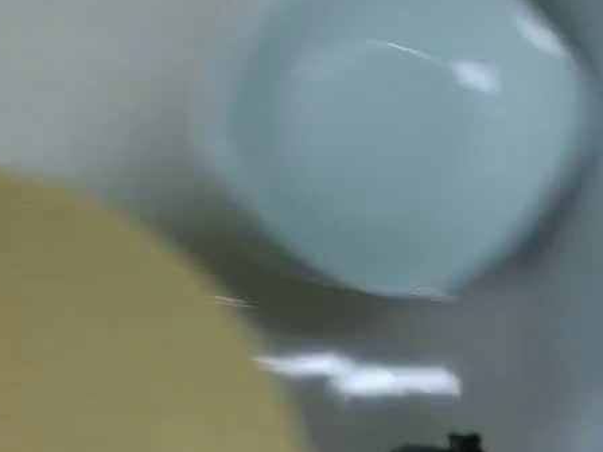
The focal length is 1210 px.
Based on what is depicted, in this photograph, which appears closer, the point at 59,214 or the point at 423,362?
the point at 59,214

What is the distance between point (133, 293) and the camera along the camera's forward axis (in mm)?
321

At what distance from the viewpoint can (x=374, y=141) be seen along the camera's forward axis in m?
0.430

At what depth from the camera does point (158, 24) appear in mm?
458

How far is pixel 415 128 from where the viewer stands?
43.4cm

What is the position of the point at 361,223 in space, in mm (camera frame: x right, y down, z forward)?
(20, -1, 408)

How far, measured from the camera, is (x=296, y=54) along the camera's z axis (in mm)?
427

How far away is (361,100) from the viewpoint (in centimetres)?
43.3

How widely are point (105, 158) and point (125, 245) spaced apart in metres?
0.129

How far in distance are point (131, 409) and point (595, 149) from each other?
0.189 metres

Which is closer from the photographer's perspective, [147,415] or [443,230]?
[147,415]

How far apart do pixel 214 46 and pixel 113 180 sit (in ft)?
0.216

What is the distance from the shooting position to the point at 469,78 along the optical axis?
0.437 m

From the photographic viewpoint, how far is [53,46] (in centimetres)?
44.7

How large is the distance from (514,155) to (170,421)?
0.542ft

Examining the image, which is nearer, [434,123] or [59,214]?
[59,214]

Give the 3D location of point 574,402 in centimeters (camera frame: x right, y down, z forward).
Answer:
(9.5, 6.2, 42.1)

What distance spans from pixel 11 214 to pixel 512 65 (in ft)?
0.652

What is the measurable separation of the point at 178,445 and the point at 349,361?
12.3cm

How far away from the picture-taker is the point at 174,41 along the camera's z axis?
45.8 cm

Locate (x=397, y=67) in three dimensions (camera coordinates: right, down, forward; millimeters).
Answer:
(35, -57, 438)
